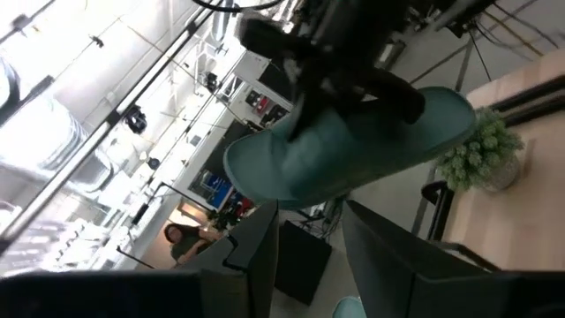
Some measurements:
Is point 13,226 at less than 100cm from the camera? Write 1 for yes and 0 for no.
0
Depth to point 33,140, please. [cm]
224.2cm
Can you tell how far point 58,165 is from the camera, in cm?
265.5cm
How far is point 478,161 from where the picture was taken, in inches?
19.0in
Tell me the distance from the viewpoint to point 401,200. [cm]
229.4cm
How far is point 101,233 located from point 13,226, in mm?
2128mm
